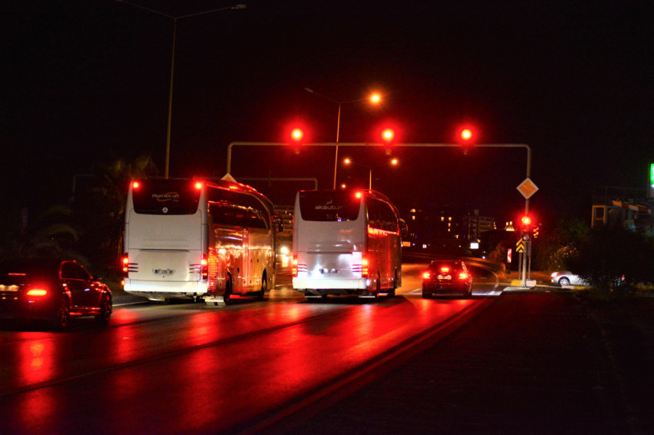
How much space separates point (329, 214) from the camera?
31.0 meters

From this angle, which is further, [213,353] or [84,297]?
[84,297]

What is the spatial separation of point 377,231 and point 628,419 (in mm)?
24174

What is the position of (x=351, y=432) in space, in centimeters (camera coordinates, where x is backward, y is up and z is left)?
(-803, -200, -23)

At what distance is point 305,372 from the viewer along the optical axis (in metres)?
12.3

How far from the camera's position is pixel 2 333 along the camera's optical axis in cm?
1800

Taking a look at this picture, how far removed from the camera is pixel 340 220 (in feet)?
101

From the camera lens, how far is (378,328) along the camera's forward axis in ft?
65.8

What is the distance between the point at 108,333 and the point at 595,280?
2342 cm

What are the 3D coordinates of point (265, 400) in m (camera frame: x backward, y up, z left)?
(-9.89, -2.10, 0.70)

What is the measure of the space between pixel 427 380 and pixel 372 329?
837cm

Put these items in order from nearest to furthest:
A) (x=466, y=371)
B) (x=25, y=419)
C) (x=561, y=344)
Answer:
(x=25, y=419), (x=466, y=371), (x=561, y=344)

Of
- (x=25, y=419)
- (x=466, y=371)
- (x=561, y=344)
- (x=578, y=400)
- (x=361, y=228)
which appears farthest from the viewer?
(x=361, y=228)

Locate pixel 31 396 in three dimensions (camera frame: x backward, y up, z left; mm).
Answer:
(-9930, -2059, 3397)

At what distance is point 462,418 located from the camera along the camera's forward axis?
886 centimetres

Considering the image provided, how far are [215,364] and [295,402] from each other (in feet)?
11.9

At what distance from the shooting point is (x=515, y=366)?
13.3 m

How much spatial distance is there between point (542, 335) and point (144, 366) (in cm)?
956

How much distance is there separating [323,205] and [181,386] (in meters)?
20.4

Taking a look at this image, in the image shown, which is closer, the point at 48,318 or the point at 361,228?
the point at 48,318

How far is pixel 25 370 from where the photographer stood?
39.7 feet

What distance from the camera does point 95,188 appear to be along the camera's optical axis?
49.5 m

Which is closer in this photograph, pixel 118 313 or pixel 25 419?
pixel 25 419
